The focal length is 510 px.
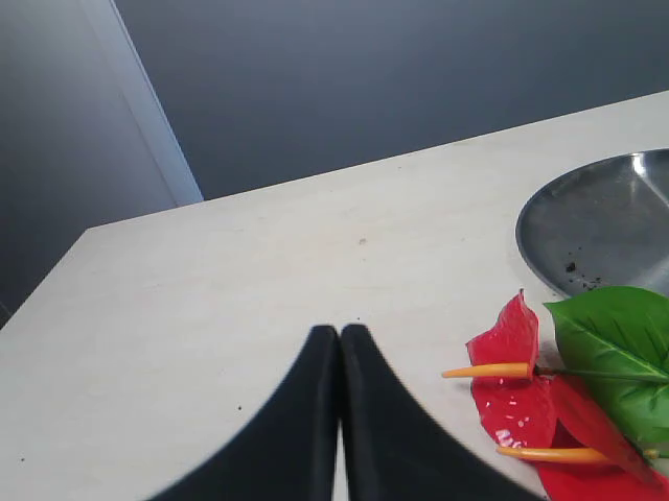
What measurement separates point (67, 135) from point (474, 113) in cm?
80.7

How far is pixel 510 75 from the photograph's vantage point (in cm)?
98.0

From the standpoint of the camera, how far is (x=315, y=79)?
3.145 feet

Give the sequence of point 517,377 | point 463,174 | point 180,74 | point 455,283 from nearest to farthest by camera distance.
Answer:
point 517,377 → point 455,283 → point 463,174 → point 180,74

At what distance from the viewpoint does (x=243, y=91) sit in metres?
0.963

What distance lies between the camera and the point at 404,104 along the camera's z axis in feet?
3.281

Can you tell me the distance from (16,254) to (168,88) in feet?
1.912

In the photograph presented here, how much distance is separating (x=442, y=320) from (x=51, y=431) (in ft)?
1.055

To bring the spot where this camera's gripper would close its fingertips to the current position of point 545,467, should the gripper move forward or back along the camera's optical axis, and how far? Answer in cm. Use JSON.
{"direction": "forward", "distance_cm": 15.9}

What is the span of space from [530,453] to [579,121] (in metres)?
0.502

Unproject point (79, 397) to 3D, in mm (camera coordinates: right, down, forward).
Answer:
(-213, 144, 439)

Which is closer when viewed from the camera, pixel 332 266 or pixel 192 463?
pixel 192 463

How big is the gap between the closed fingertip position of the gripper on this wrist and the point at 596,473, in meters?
0.222

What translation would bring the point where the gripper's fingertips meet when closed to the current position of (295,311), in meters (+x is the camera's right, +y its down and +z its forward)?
(-0.035, 0.044, 0.344)

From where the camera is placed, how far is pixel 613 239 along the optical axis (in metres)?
0.435

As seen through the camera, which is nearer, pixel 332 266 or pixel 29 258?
pixel 332 266

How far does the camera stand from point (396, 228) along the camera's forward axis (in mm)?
543

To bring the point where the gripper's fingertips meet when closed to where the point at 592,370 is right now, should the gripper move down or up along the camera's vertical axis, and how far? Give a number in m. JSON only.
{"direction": "down", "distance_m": 0.048}

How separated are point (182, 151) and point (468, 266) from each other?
738 millimetres

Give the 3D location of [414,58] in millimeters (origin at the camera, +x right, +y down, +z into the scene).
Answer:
(151, -310, 950)

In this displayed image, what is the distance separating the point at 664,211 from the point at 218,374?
404 millimetres

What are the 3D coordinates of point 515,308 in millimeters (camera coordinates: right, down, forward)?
(120, 53, 338)

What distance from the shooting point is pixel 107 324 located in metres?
0.527

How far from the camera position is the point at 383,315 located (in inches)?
16.89

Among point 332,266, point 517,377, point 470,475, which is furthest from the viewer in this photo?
point 332,266

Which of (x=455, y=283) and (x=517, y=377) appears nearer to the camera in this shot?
(x=517, y=377)

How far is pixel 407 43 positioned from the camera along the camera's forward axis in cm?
93.3
